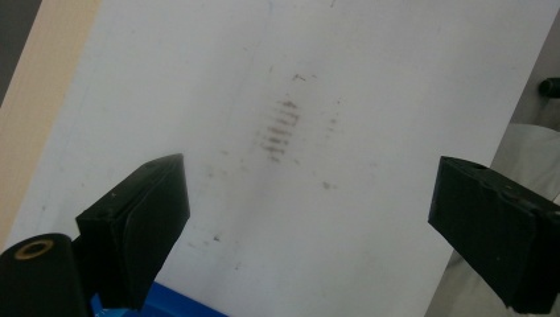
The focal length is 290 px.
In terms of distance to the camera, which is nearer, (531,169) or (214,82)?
(214,82)

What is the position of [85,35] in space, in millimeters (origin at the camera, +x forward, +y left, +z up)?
(353, 242, 154)

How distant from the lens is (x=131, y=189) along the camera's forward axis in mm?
75

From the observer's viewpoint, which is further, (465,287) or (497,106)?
(465,287)

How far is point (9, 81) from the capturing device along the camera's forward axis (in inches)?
15.05

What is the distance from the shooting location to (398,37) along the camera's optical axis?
1.081ft

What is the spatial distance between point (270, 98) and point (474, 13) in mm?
253

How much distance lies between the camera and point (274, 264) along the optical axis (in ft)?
1.109

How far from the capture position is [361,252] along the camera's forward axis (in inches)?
13.08

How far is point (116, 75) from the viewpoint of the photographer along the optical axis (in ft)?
1.148

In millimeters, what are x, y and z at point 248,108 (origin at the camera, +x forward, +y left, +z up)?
(340, 37, 59)

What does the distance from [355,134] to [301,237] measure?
0.136m

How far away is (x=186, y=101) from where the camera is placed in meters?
0.345

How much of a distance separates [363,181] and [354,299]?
13.8 centimetres

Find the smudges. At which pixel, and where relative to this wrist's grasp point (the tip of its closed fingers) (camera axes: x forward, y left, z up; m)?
[280, 128], offset (0.224, 0.009, 0.043)

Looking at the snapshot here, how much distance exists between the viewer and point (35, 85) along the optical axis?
0.357 m

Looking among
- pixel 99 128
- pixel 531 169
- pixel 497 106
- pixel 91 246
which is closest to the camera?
pixel 91 246

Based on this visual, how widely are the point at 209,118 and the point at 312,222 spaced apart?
174 mm
